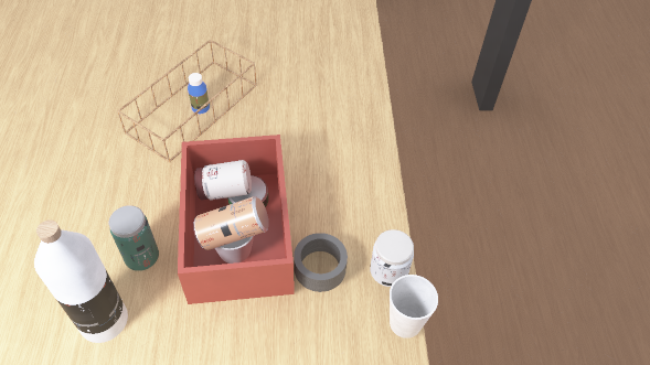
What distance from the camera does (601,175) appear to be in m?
2.450

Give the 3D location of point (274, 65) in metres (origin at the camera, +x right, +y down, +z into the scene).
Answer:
(-0.131, -0.300, 1.530)

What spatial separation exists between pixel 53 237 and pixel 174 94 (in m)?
0.667

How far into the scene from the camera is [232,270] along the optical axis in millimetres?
1049

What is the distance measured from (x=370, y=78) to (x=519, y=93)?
1.440 metres

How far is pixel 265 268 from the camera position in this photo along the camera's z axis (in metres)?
1.057

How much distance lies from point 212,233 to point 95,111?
563mm

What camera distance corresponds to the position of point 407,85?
107.65 inches

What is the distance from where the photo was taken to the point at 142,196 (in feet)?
4.180

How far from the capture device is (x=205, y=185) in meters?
1.181

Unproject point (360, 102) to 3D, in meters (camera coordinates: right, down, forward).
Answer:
(0.085, -0.197, 1.460)

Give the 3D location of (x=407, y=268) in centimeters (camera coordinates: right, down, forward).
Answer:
(15.2, 15.9, 112.2)

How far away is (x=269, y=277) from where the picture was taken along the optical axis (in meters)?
1.085

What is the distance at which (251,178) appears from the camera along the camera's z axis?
48.92 inches

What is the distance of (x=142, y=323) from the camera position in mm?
1105

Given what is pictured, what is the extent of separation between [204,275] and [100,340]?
0.739 ft

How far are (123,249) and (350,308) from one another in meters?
0.435

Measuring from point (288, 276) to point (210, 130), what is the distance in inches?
18.28
